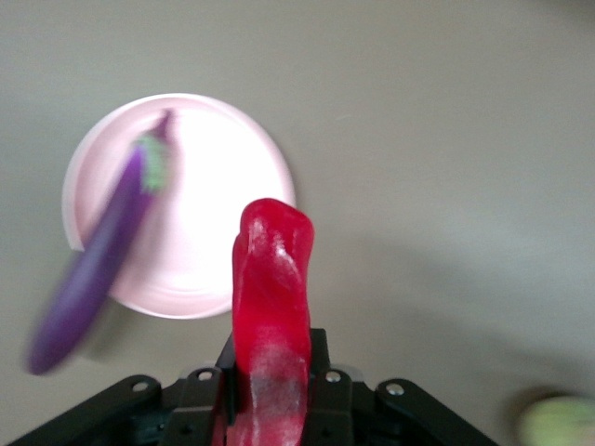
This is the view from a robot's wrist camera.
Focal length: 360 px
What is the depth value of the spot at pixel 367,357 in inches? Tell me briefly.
Maybe 13.7 inches.
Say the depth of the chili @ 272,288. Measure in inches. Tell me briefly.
Looks like 4.8 inches.
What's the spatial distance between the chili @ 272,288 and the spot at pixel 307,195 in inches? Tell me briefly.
roughly 8.7 inches
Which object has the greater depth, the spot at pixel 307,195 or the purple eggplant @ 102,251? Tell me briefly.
The spot at pixel 307,195 is deeper.
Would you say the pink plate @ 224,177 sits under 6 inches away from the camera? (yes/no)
No.
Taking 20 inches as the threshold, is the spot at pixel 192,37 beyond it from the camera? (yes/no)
No.
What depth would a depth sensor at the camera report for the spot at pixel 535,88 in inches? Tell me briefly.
About 12.8 inches.
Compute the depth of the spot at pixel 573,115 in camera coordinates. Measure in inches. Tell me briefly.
12.8 inches from the camera.
